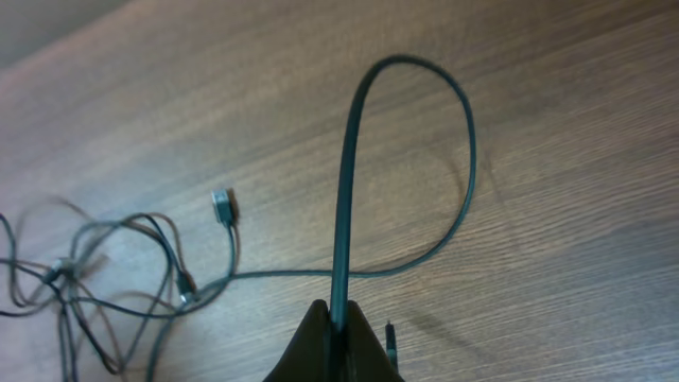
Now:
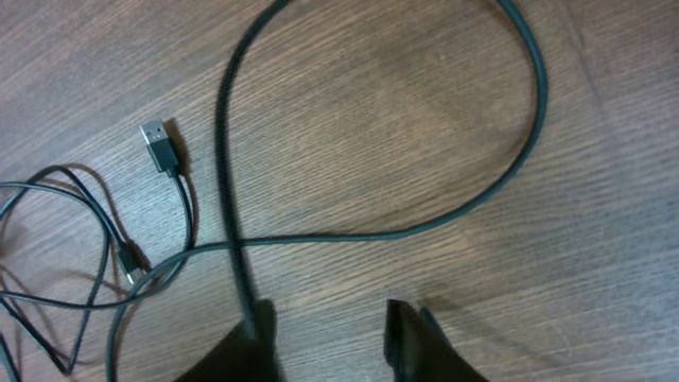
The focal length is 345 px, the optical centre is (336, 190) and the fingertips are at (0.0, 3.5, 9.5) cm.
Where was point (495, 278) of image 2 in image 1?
[440, 311]
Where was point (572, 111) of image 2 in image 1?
[485, 205]
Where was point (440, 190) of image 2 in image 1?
[406, 248]
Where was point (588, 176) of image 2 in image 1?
[496, 245]
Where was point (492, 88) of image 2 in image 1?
[439, 187]
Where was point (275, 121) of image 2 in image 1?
[301, 196]
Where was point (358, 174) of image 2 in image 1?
[353, 235]
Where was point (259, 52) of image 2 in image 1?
[295, 153]
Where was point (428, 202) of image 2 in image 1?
[398, 256]
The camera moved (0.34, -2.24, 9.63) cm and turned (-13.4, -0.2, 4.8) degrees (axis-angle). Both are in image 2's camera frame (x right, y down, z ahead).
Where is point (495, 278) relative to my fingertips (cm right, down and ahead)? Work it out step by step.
Match in image 1: (440, 311)
Lens distortion: small
Corrected for the turn = (440, 311) rotated by (13.4, 0.2, -4.8) degrees = (442, 217)
Parallax in y = 217 - 278 = -61 px
Pixels from centre = 217 - 190 = 27 px
Depth = (focal length · move down - pixels from centre · move ahead) / parallax = (345 · (-2.24) - 27 · 9.63) / (-61) = (-772.8 - 260.01) / (-61) = -1032.81 / (-61) = 16.9 cm
Right of the camera = (x - centre x) · depth / focal length = (495 - 336) · 16.9 / 345 = 7.8 cm
Down from the camera = (y - centre y) · depth / focal length = (278 - 190) · 16.9 / 345 = 4.3 cm
Offset = (right, down, depth) - fingertips = (7.8, 4.3, 16.9) - (0.0, 3.5, 9.5) = (7.8, 0.8, 7.4) cm
Would the fingertips close on that exact spot? no
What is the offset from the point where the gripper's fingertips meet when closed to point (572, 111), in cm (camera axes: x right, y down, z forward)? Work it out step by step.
Match in image 1: (485, 205)
Lens distortion: small
Corrected for the turn = (485, 205) rotated by (13.4, 0.2, -4.8) degrees = (487, 111)
Parallax in x = 487 - 572 = -85 px
Pixels from centre = 487 - 336 = 151 px
Depth = (focal length · move right - pixels from centre · move ahead) / parallax = (345 · 0.34 - 151 · 9.63) / (-85) = (117.3 - 1454.13) / (-85) = -1336.83 / (-85) = 15.7 cm
Right of the camera = (x - centre x) · depth / focal length = (572 - 336) · 15.7 / 345 = 10.7 cm
Down from the camera = (y - centre y) · depth / focal length = (111 - 190) · 15.7 / 345 = -3.6 cm
Offset = (right, down, depth) - fingertips = (10.7, -3.6, 15.7) - (0.0, 3.5, 9.5) = (10.7, -7.1, 6.2) cm
Would the fingertips close on that exact spot? no
